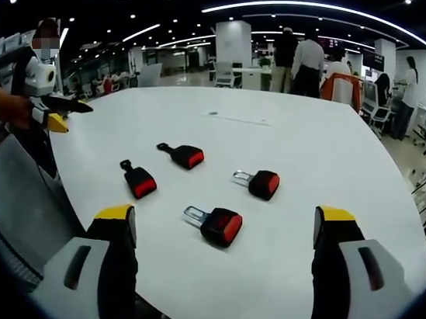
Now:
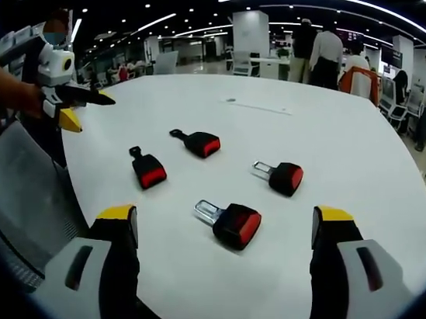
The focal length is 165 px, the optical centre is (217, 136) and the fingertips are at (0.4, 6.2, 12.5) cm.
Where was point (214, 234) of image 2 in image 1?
[202, 235]
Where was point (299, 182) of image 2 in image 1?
[276, 187]
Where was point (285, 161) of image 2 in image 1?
[263, 169]
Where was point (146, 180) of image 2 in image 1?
[138, 190]
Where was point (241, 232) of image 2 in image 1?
[225, 231]
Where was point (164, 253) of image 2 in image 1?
[159, 254]
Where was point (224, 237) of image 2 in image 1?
[211, 237]
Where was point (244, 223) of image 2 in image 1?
[227, 224]
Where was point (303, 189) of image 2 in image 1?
[280, 194]
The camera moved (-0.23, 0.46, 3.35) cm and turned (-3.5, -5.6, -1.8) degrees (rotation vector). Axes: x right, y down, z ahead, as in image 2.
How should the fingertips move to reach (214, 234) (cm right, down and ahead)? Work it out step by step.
Same point in image 1: (202, 235)
Lens distortion: too large to triangulate
Depth by eye ≈ 18.0 cm
Right of the camera ≈ -0.4 cm
Down from the camera ≈ 12.3 cm
Offset = (right, down, depth) − fingertips = (-0.4, 12.3, 18.0) − (0.4, 6.2, 12.5) = (-0.8, 6.1, 5.5) cm
Between the fingers? no
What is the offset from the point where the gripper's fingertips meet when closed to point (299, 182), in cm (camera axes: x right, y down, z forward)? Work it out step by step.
Same point in image 1: (276, 187)
Lens distortion: too large to triangulate
Depth by eye ≈ 25.1 cm
Right of the camera ≈ 14.1 cm
Down from the camera ≈ 7.8 cm
Offset = (right, down, depth) − fingertips = (14.1, 7.8, 25.1) − (0.4, 6.2, 12.5) = (13.7, 1.6, 12.6) cm
Between the fingers? no
